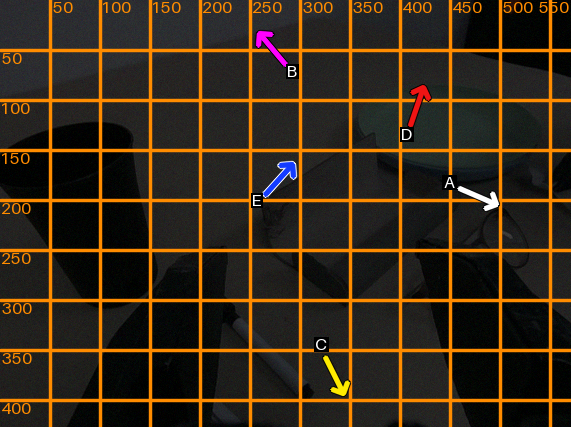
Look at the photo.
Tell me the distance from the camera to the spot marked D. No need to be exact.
51 centimetres
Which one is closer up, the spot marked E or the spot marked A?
the spot marked A
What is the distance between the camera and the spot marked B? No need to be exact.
83 centimetres
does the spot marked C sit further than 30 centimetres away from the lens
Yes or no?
no
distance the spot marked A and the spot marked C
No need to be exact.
23 centimetres
